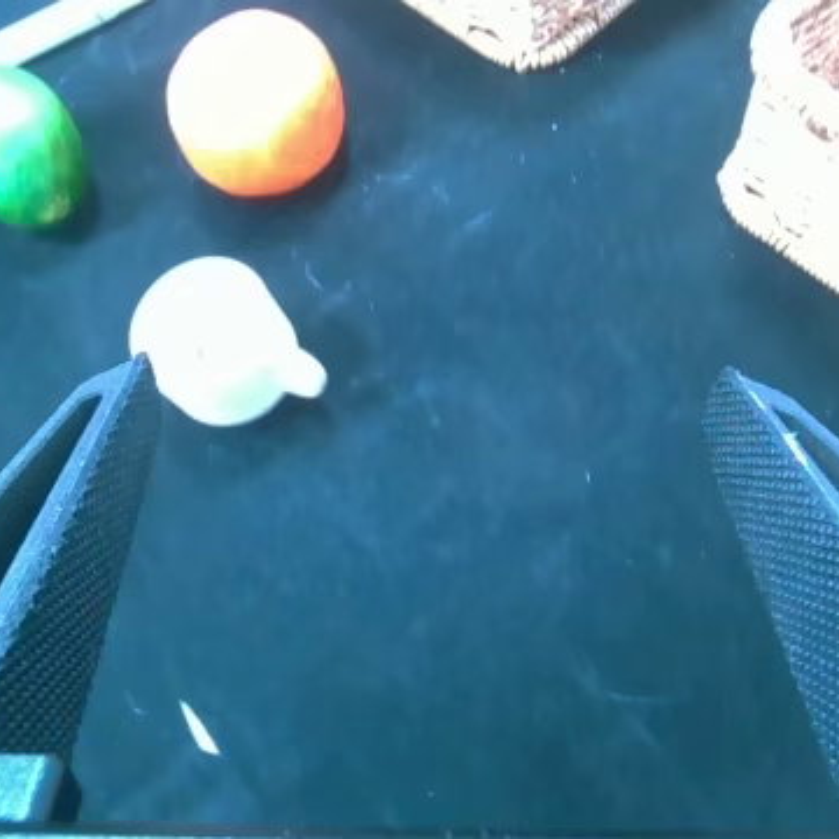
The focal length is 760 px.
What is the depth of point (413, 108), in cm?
33.6
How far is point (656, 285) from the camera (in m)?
0.277
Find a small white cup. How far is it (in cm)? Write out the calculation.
Pixel: (210, 327)
Endpoints: (166, 273), (265, 414)
Apparent size = √((265 - 166)² + (414 - 273)²) = 172 px
Real size ≈ 6.5 cm
Depth = focal length × real size / apparent size = 760 × 6.5 / 172 = 28.7 cm
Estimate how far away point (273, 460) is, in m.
0.293
